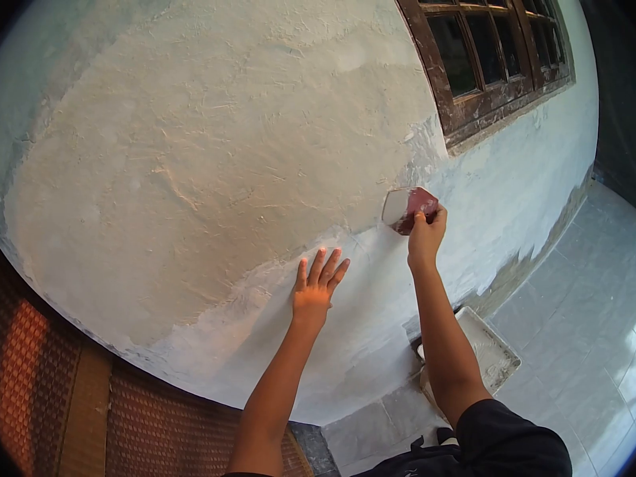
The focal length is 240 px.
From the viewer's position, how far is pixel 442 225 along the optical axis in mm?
395

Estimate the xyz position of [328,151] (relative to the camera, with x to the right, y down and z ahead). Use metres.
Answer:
(0.016, -0.132, 0.355)

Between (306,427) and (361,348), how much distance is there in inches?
42.77

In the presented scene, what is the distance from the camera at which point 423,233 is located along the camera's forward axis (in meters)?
0.374

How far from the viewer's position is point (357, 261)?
1.627 ft

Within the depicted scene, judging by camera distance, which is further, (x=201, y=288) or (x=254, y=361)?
(x=254, y=361)

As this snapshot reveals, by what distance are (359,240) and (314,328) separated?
187 millimetres

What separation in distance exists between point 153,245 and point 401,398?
1.381 meters

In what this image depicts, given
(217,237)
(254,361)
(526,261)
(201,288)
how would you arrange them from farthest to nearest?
(526,261)
(254,361)
(201,288)
(217,237)

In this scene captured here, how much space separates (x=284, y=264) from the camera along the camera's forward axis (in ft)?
1.448

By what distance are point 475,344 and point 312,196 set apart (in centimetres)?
85.5

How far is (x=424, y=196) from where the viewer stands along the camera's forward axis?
41.6cm

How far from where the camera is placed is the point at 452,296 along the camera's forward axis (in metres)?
0.757

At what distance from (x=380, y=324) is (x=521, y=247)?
808 millimetres

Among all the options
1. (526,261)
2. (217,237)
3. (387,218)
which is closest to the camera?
(217,237)

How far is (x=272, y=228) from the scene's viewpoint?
39.3 cm

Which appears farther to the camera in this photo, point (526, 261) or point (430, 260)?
point (526, 261)

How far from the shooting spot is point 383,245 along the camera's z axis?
0.500m

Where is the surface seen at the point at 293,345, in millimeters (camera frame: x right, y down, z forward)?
(-40, 174, 367)

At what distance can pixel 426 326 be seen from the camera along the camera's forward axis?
35.5 centimetres

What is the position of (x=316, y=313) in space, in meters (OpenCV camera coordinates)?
(-0.003, 0.136, 0.426)

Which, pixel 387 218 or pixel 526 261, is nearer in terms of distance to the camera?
pixel 387 218

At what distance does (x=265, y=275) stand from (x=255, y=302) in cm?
7.2
